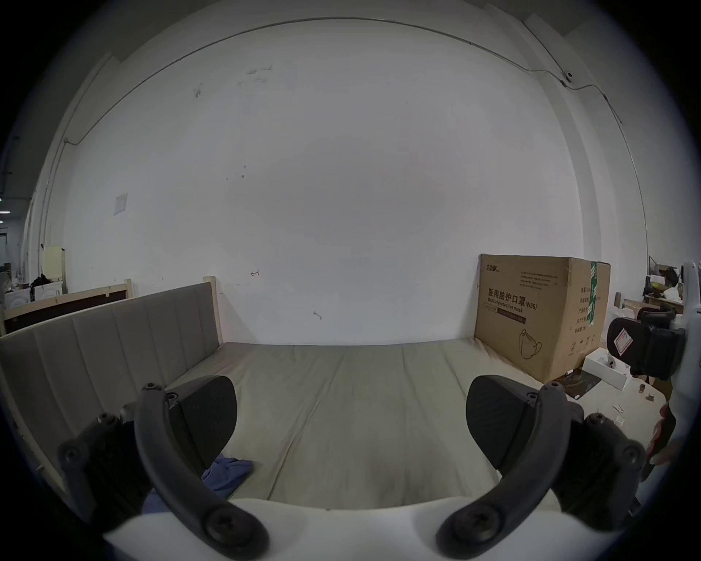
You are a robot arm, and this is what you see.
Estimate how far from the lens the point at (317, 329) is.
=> The point at (317, 329) lies at roughly 42.1in from the camera.
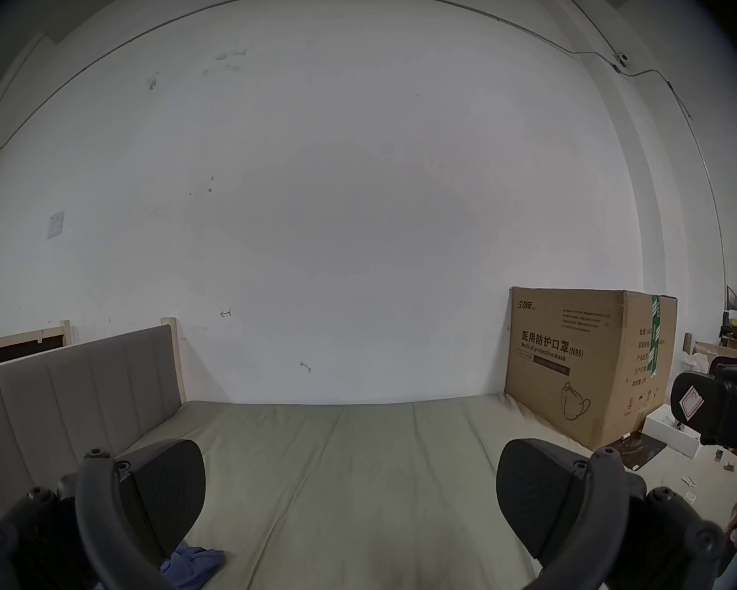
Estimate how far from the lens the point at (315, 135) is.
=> The point at (315, 135) lies at roughly 39.9in from the camera.
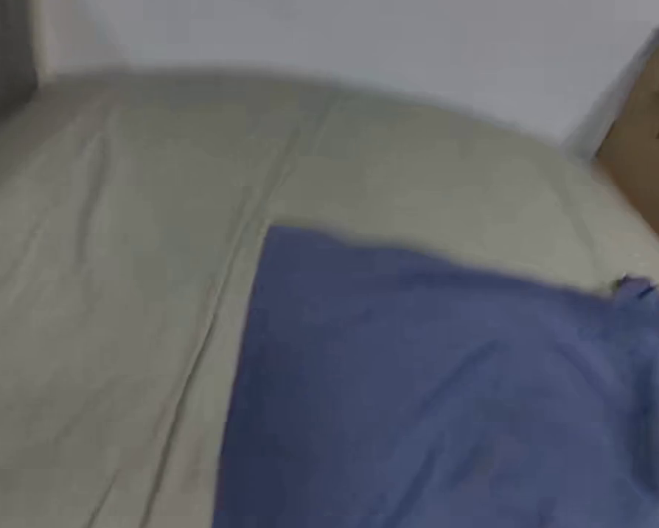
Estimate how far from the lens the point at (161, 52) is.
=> The point at (161, 52) lies at roughly 35.9in from the camera.
